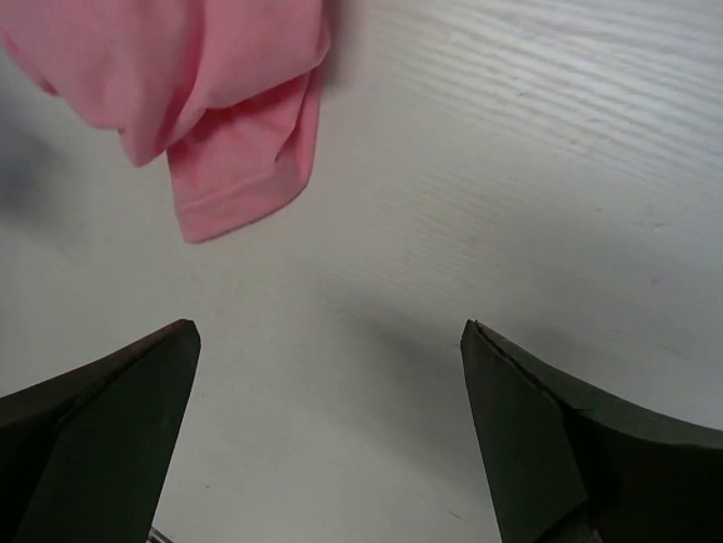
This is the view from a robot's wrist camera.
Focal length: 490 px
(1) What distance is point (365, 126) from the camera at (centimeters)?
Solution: 24.2cm
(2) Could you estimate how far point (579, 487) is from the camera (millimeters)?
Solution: 76mm
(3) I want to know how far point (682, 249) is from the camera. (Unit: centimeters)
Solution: 20.1cm
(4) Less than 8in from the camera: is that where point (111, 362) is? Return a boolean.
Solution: true
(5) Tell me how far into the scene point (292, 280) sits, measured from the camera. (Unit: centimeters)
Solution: 27.6cm
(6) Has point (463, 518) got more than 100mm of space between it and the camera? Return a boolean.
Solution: true
